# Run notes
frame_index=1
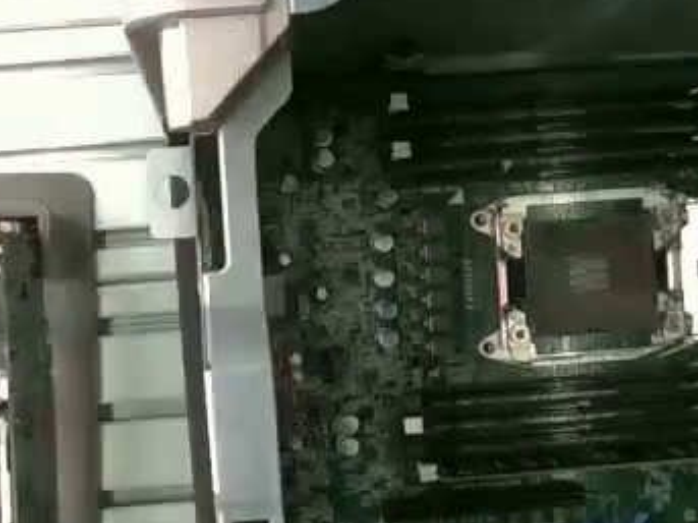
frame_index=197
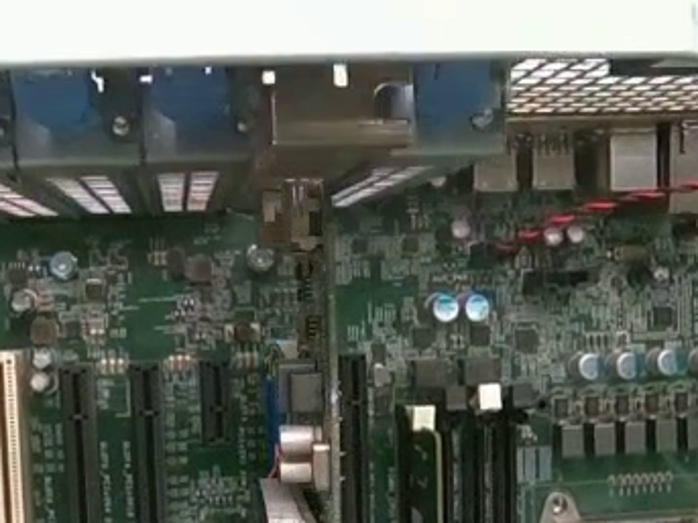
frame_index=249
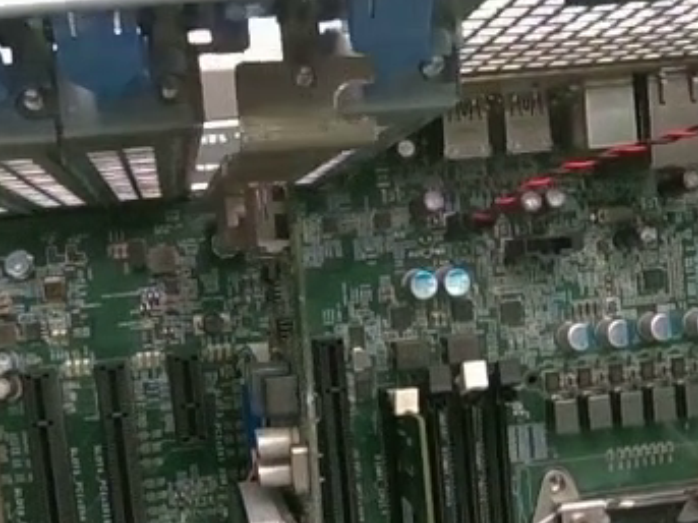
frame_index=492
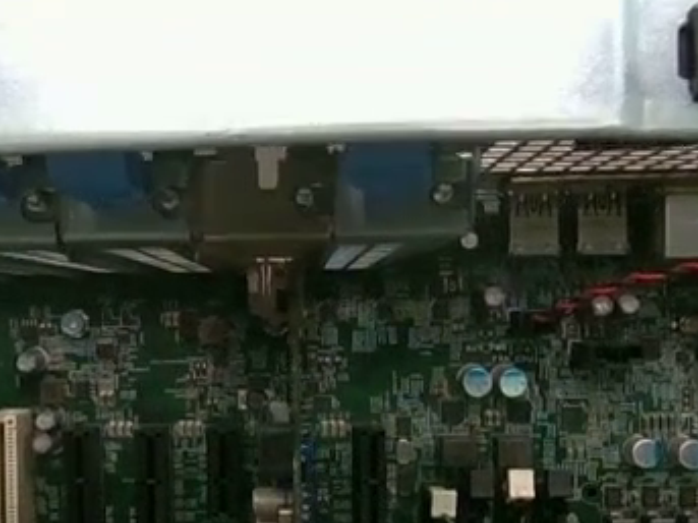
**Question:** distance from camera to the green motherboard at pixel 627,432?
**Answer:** That's 23.2cm.

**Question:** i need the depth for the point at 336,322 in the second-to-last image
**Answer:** Estimated at 23.7cm.

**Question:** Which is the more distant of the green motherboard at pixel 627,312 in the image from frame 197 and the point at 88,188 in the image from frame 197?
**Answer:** The green motherboard at pixel 627,312 in the image from frame 197, I'd say.

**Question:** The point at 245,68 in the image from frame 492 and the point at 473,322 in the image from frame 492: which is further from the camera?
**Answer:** The point at 473,322 in the image from frame 492 is farther.

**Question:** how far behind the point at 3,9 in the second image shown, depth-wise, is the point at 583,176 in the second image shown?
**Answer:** Looks like 16.6cm.

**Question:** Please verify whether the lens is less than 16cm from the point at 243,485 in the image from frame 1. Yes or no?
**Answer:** no

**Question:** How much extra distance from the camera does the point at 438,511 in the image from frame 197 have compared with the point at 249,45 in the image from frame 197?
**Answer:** The gap is 12.8cm.

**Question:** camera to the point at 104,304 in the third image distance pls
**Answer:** The depth is 22.3cm.

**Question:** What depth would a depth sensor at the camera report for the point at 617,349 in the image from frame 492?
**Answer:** The depth is 21.8cm.

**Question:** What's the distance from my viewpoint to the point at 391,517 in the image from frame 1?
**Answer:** It's 35.2cm away.

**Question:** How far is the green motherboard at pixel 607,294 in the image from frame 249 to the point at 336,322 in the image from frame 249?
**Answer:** That's roughly 8.4cm.

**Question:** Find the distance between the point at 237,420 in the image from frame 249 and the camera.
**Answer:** Depth: 22.9cm.

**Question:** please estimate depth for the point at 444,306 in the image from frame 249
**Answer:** Somewhere near 24.4cm.

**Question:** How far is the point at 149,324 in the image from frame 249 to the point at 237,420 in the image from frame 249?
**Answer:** That's roughly 3.8cm.

